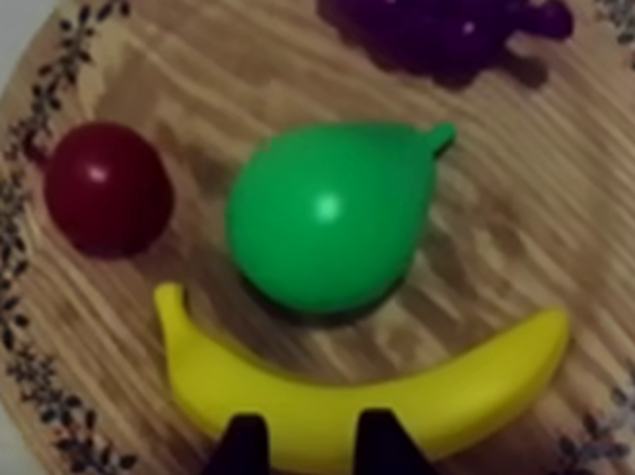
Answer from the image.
If the image were spun half a turn in its own plane, would the pear lie to the right or left of the banana?
right
Is the pear's pixel column index in the image higher than the banana's?
no
If this photo were rotated 180 degrees, which would then sit nearer the bottom edge, the banana or the pear?
the pear
Which edge of the photo, left or right, is the wooden board @ (186,49) farther from?
right
If someone viewed this photo upside down, would the banana look lower than the pear to them?
no
